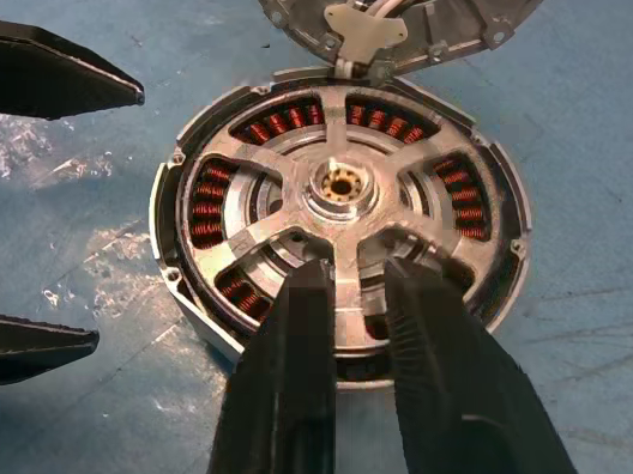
* **the surface at (x=119, y=260) depth from viewpoint:** 14.9 centimetres.
* **viewer distance to the surface at (x=582, y=363):** 14.5 centimetres.
* **estimated depth of the surface at (x=259, y=273):** 11.6 centimetres.
